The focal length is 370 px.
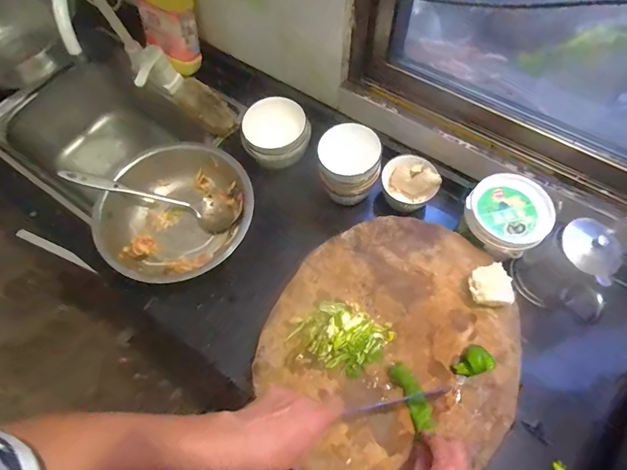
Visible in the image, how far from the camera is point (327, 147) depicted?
2.073ft

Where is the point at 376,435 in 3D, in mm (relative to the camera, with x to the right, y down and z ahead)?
(85, 270, 495)

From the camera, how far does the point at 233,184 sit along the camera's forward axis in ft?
2.378

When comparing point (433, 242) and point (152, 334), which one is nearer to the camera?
point (433, 242)

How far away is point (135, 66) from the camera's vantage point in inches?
34.46

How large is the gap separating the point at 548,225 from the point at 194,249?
2.000 ft

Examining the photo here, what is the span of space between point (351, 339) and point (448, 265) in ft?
0.657

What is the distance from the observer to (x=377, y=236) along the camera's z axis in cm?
62.3

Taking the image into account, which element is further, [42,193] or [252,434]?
[42,193]

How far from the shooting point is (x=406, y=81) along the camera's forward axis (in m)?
0.692

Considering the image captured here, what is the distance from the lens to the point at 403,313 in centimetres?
56.4

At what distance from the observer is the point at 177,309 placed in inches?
27.28

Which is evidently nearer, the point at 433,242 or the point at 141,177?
the point at 433,242

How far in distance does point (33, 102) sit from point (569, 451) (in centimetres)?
130.3

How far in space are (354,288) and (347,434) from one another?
20.6cm

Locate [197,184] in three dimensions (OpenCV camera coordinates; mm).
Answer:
(-241, -104, 761)

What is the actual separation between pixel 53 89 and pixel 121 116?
0.603 feet

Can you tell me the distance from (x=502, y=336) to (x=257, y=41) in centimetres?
105.0

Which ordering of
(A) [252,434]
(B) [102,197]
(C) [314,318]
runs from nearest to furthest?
(A) [252,434]
(C) [314,318]
(B) [102,197]

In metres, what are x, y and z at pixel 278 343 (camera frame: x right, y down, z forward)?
(-0.053, 0.165, 0.554)

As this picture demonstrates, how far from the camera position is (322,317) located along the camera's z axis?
566 millimetres

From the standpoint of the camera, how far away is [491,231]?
1.906 ft

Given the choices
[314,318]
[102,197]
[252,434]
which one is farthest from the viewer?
[102,197]
